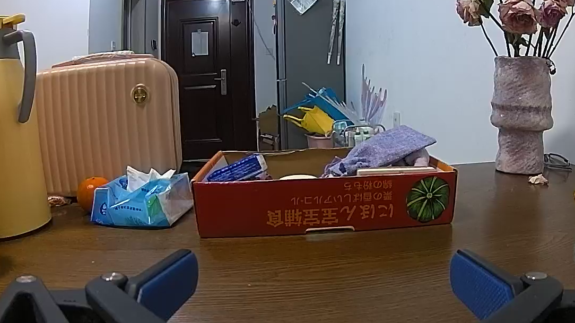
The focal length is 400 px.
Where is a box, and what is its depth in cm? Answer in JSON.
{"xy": [375, 202], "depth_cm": 48.1}
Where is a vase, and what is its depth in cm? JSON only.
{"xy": [523, 79], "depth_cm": 71.1}
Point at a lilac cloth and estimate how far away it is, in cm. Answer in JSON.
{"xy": [390, 147], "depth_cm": 54.2}
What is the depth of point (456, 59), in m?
1.445
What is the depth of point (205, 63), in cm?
472.2
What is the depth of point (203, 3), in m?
4.570
